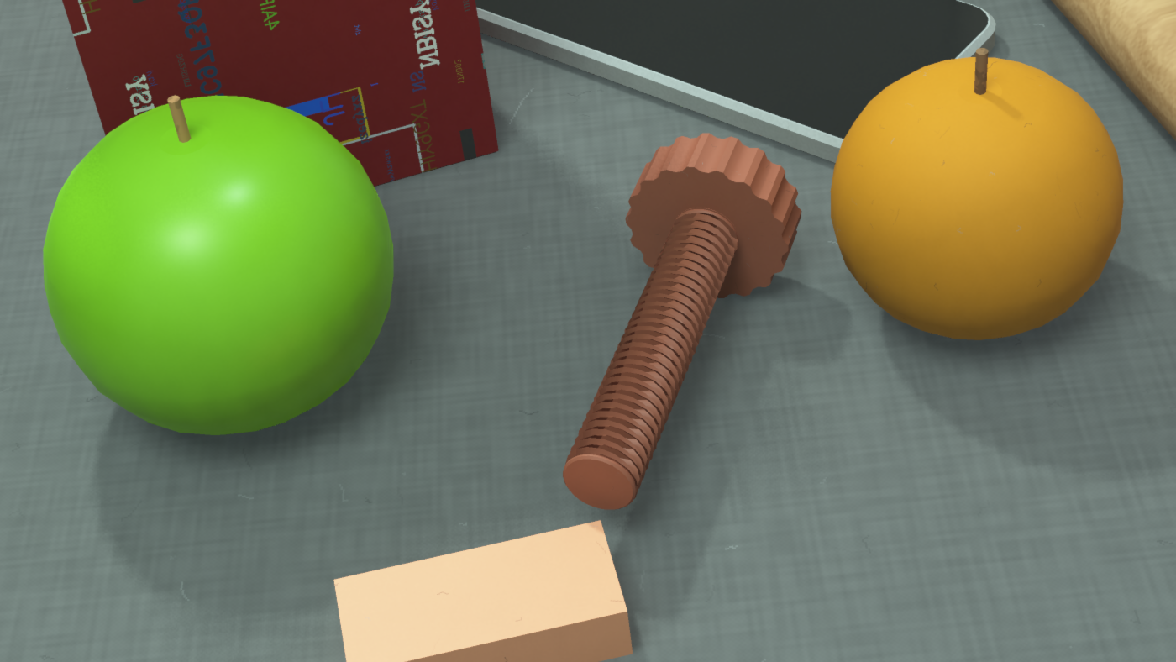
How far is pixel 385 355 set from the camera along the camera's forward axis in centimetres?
46.2

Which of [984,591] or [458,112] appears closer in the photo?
[984,591]

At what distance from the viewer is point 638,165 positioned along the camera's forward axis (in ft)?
1.659

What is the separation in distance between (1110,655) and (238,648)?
172 millimetres

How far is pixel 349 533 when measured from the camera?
422mm

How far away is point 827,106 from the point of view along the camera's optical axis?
503 mm

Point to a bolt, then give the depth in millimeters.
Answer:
[700,250], 440 millimeters

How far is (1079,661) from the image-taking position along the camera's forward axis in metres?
0.380

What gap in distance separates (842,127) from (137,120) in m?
0.174

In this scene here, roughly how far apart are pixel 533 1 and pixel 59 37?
5.51 inches

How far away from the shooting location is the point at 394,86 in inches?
19.35

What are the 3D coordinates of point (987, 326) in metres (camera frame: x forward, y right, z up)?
(0.424, 0.085, 0.001)

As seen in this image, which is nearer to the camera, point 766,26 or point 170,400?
point 170,400

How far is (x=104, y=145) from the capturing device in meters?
0.422

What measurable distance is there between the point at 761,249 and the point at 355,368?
95mm

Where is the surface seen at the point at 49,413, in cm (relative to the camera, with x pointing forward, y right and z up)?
(45.8, -12.4, -1.9)

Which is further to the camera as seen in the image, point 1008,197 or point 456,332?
point 456,332

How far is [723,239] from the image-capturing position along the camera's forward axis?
446 mm
